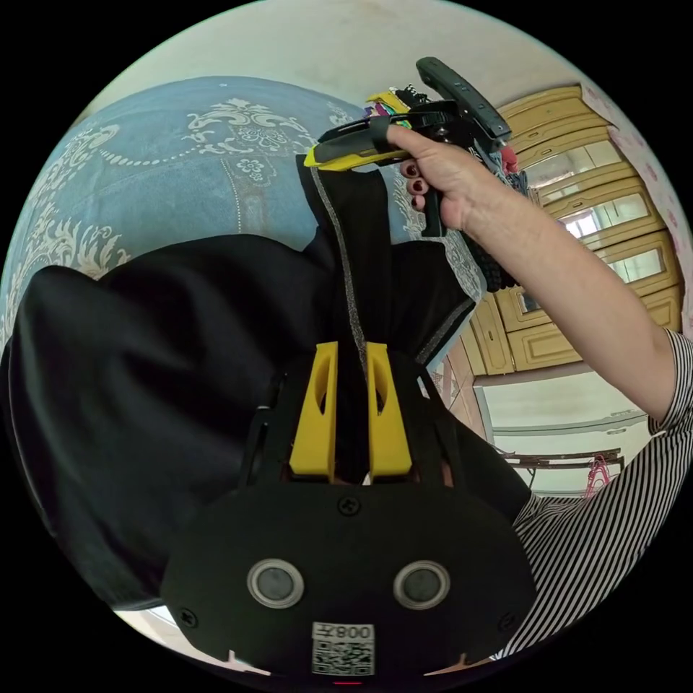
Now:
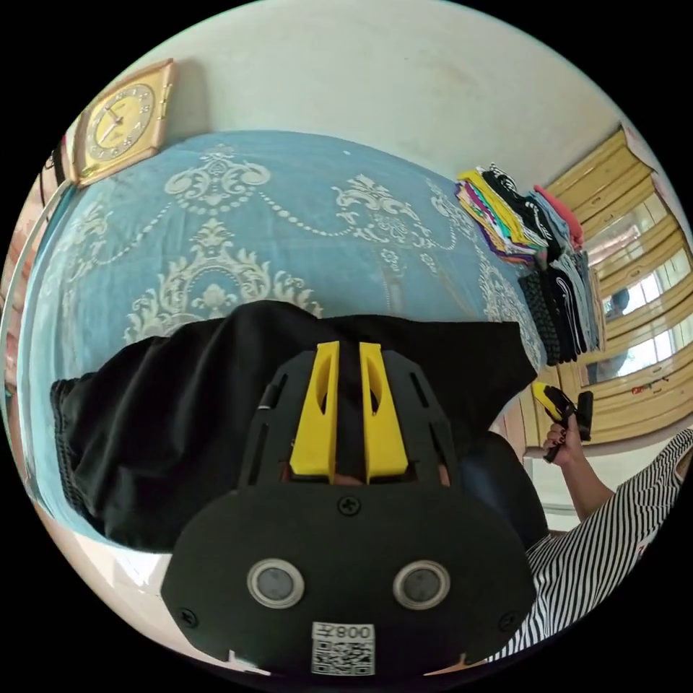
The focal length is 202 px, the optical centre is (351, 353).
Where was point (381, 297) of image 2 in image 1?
[227, 215]
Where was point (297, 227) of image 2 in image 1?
[125, 167]
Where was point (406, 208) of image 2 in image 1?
[290, 121]
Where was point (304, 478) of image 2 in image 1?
on the gripper
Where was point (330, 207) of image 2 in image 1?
[178, 133]
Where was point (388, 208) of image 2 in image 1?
[263, 122]
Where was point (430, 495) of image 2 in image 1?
on the gripper
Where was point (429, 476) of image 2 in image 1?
on the gripper
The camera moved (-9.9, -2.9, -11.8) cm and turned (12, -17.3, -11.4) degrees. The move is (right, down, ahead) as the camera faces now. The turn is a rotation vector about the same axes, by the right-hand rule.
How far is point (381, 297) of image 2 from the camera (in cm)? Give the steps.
Match in image 1: (227, 215)
Lens distortion: too large to triangulate
Depth ≈ 33.8 cm
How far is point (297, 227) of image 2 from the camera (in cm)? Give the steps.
Match in image 1: (125, 167)
Lens distortion: too large to triangulate
Depth ≈ 31.3 cm
